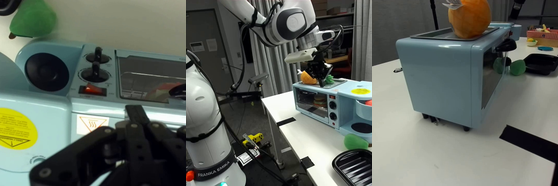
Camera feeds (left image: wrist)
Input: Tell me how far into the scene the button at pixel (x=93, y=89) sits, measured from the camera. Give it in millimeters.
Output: 210
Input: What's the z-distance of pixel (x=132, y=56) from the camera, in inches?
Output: 12.5
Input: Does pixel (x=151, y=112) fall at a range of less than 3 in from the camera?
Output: No
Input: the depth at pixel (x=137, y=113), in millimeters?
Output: 149
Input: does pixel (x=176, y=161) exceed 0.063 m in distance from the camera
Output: Yes
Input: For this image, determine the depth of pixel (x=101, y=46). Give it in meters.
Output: 0.371
